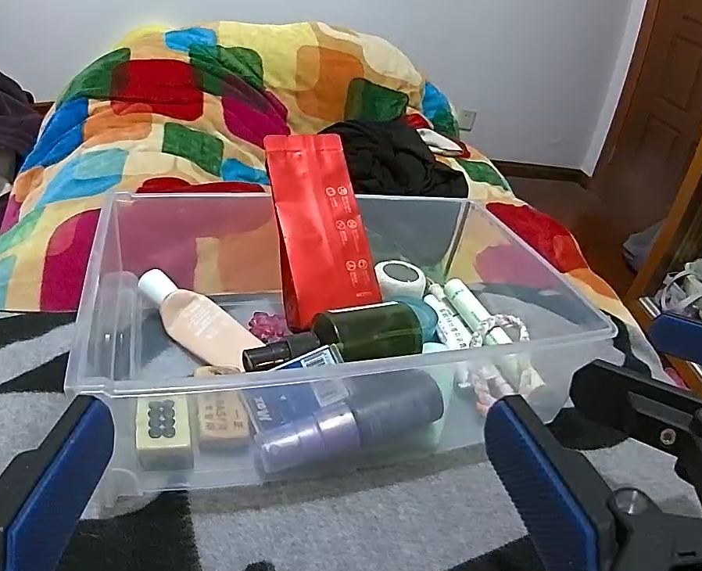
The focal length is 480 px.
[INFO] the spot at (87, 161) camera range: 23 inches
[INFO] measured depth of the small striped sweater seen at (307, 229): can't see any small striped sweater
[INFO] distance camera to the spot at (100, 135): 24 inches
[INFO] pixel of the pale tube: (195, 322)
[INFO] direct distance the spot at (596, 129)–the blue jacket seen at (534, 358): not found
